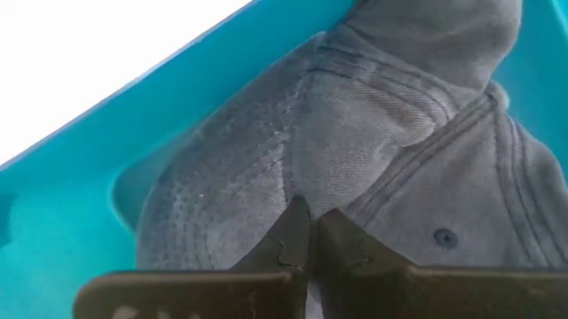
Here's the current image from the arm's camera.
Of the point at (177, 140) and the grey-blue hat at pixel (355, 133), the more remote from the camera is the point at (177, 140).
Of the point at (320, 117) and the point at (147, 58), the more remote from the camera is the point at (147, 58).
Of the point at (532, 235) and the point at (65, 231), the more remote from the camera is the point at (65, 231).
